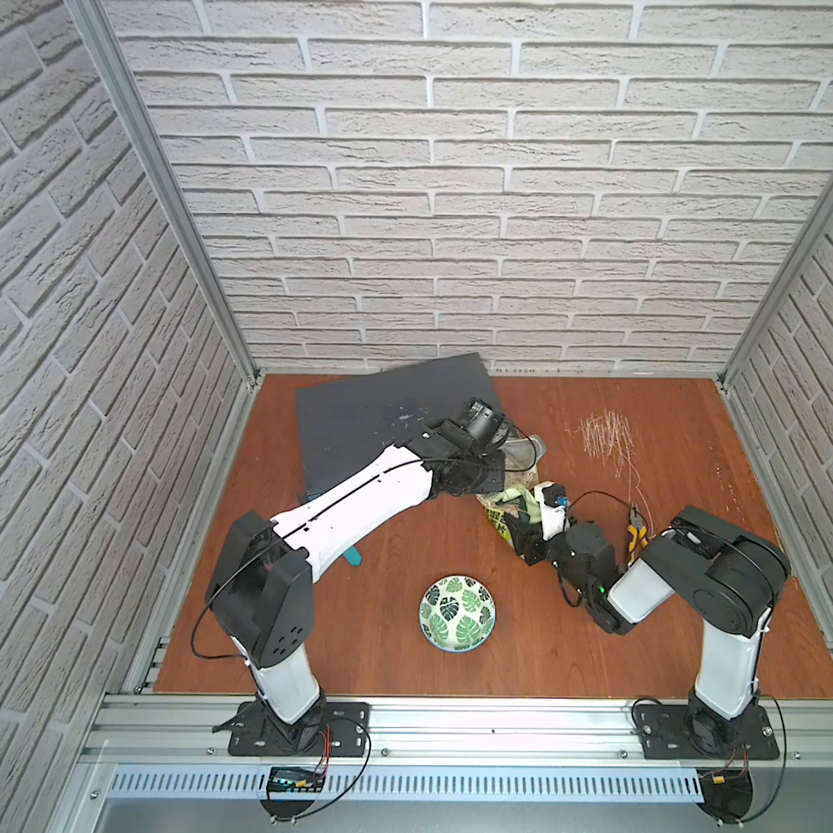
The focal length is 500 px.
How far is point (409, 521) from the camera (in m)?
0.98
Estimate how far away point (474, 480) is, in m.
0.72
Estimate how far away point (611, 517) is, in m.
0.99
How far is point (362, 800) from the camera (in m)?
0.70
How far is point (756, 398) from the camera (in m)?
1.17
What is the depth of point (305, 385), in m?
1.22
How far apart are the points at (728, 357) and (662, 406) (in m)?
0.22
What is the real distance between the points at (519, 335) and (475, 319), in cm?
11.4
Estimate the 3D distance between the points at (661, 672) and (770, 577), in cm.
40.5
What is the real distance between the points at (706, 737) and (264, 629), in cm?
58.9
